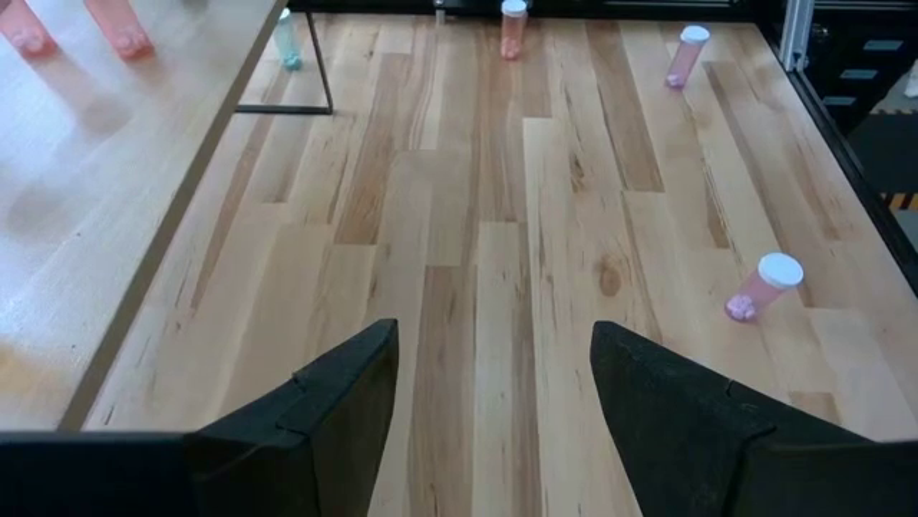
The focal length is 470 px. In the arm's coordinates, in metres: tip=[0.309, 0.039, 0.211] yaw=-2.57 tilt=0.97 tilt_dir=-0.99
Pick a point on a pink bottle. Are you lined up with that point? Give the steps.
Pink bottle: at (776, 277)
Spot straight below the gripper: (483, 501)
Error right in the picture: about 0.202 m
Error up in the picture: about 0.127 m
Picture right, in the arm's axes = (cos(yaw), sin(yaw)) = (cos(-2.57), sin(-2.57)) = (-0.841, -0.541)
Picture up, in the arm's axes = (-sin(yaw), cos(yaw)) = (0.541, -0.841)
Move = error right * picture right + error up * picture up = 0.202 * (-0.841, -0.541) + 0.127 * (0.541, -0.841) = (-0.101, -0.216) m
New position = tip + move = (0.309, 0.039) + (-0.101, -0.216) = (0.208, -0.177) m
Length of the move = sqrt((-0.101)^2 + (-0.216)^2) = 0.238 m
Lined up (within 0.02 m)? 0.238 >= 0.02, so no
